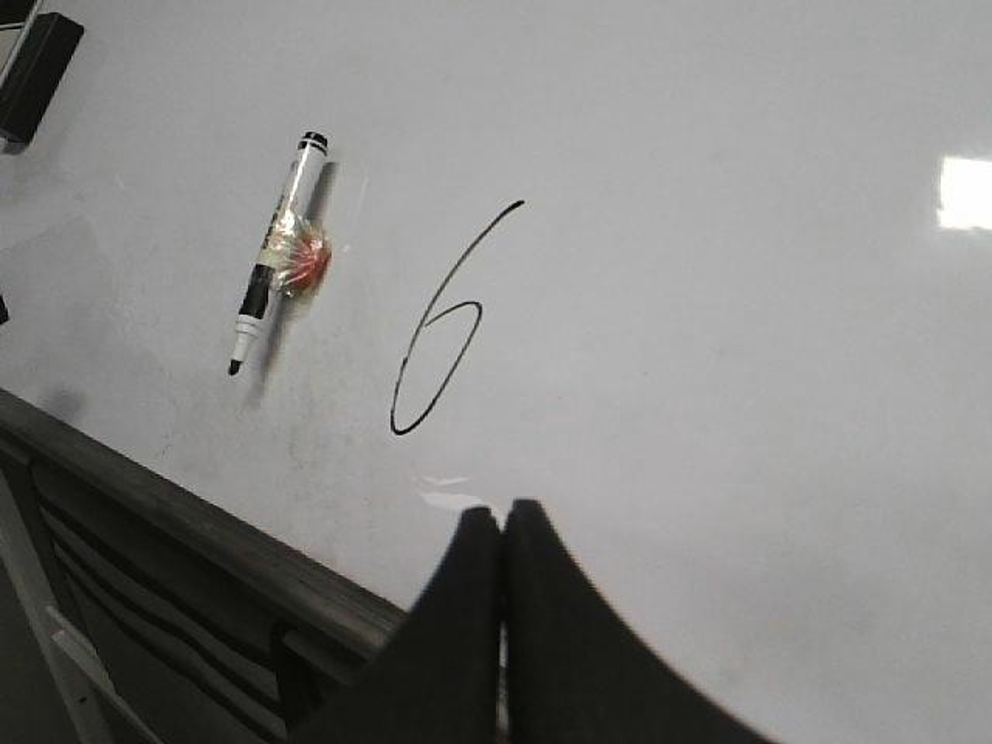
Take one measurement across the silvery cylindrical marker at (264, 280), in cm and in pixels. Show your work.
Actual size ≈ 13.8 cm
Endpoints: (231, 374), (318, 134)
Apparent size = √((318 − 231)² + (374 − 134)²) = 255 px
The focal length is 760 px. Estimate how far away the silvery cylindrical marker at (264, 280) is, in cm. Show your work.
Distance = focal length × actual size / apparent size = 760 × 13.8 / 255 = 41.1 cm
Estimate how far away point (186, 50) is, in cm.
58.2
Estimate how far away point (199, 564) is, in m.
0.418
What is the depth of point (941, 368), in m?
0.229
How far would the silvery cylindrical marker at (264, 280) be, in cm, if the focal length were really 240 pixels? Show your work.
Distance = focal length × actual size / apparent size = 240 × 13.8 / 255 = 13.0 cm
